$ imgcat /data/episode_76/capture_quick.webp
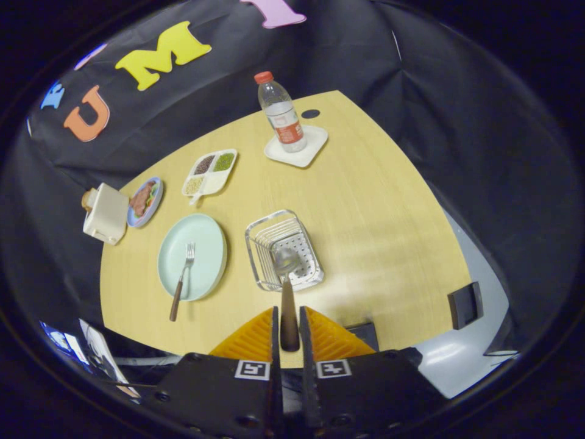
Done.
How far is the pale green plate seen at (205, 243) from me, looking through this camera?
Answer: 38.1 centimetres
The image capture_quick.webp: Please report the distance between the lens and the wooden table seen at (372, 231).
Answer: 29.9 centimetres
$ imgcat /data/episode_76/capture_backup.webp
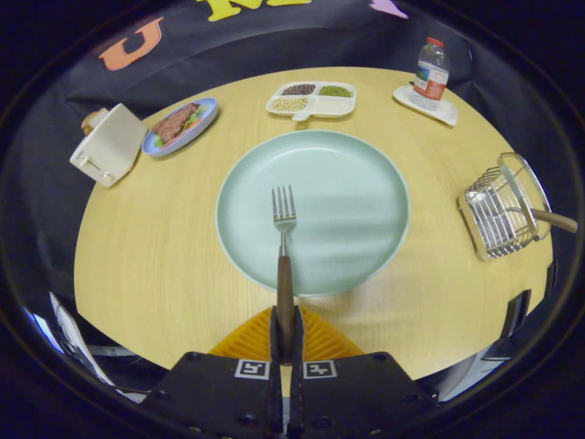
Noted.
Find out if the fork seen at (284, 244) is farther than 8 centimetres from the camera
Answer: yes
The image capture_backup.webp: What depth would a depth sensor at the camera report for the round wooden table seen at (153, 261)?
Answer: 21.9 centimetres
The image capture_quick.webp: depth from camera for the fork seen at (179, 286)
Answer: 32.4 centimetres
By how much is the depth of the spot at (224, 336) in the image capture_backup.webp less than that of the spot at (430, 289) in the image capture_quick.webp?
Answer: 5.8 centimetres
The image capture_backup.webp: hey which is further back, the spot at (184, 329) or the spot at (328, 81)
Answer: the spot at (328, 81)
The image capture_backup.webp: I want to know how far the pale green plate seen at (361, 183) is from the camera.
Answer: 20.9 centimetres
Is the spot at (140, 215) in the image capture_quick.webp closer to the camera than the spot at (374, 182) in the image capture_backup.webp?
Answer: no
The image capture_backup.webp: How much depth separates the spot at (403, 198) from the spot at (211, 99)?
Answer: 16.9 centimetres
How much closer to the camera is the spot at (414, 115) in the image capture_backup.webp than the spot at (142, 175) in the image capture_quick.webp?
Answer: 42.2 centimetres
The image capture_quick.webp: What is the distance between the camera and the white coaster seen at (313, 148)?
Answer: 41.5 centimetres
